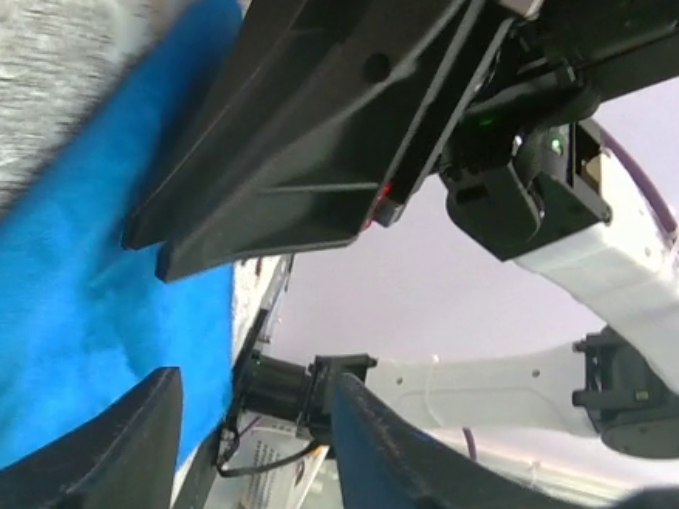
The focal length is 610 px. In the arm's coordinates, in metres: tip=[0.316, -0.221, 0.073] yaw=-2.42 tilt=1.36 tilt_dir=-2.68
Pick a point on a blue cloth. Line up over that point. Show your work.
Blue cloth: at (53, 319)
Spot straight below the gripper: (44, 336)
Gap right in the picture ≈ 0.005 m
Gap up in the picture ≈ -0.002 m
Picture right, in the arm's axes = (cos(yaw), sin(yaw)) = (cos(-2.42), sin(-2.42)) = (-0.751, -0.661)
Picture up, in the arm's axes = (-sin(yaw), cos(yaw)) = (0.661, -0.751)
Move = gap right × picture right + gap up × picture up = 0.005 × (-0.751, -0.661) + (-0.002) × (0.661, -0.751) = (-0.005, -0.002) m
New position = tip + move = (0.316, -0.221) + (-0.005, -0.002) = (0.311, -0.223) m
Distance to move = √((-0.005)² + (-0.002)²) = 0.005 m
Lined up before moving (within 0.02 m)? 0.005 < 0.02, so yes
